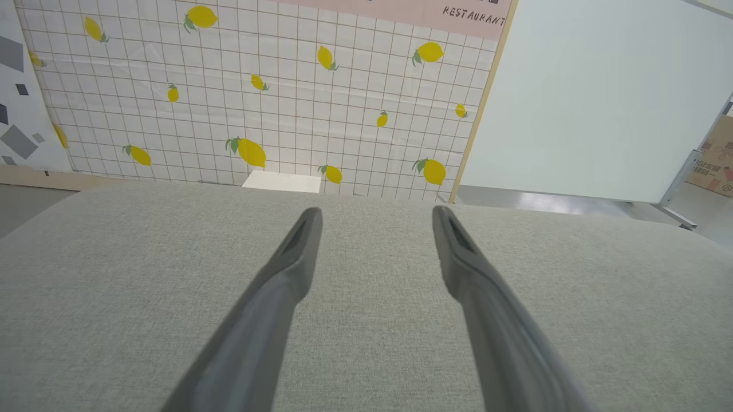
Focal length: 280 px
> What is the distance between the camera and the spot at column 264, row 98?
75.9 centimeters
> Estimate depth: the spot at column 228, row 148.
82.5 centimeters
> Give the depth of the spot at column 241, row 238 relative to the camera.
29.5 centimeters
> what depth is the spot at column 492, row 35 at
71.1 centimeters
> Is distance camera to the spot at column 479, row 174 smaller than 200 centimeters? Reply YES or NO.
YES
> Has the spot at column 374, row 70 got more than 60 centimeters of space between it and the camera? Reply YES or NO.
YES
